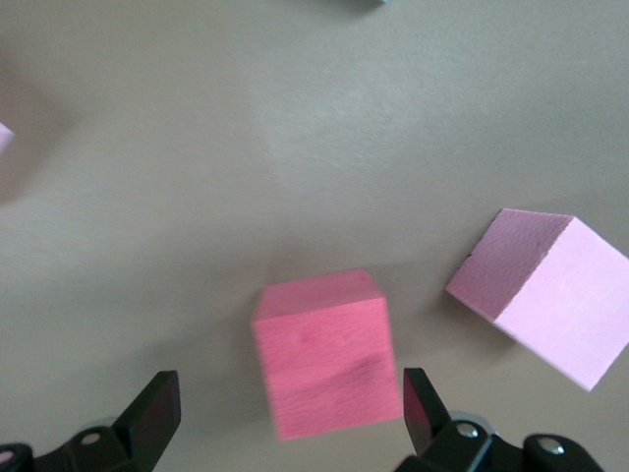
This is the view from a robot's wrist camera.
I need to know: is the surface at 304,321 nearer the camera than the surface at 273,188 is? Yes.
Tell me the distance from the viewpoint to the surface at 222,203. About 8.6 inches.
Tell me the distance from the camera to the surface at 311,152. About 8.5 inches.
